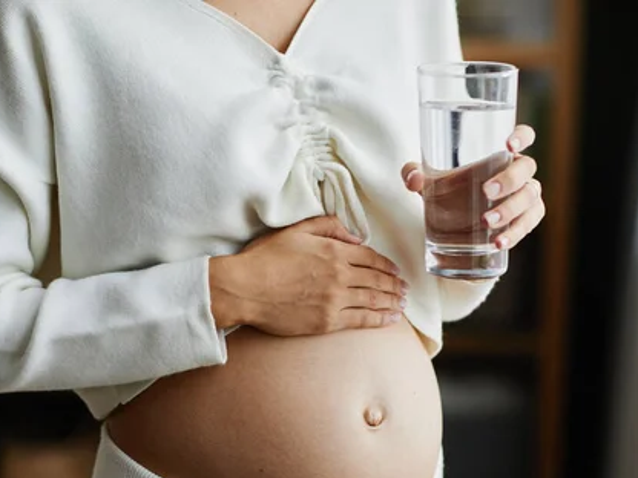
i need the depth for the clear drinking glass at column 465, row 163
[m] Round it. 1.40 metres
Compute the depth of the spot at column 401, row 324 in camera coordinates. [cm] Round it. 155 centimetres
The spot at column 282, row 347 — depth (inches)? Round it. 59 inches
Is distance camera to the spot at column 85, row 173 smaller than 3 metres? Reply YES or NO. YES
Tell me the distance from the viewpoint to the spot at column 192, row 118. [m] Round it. 1.47 metres
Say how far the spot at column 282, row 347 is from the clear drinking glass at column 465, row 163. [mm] 197 millimetres
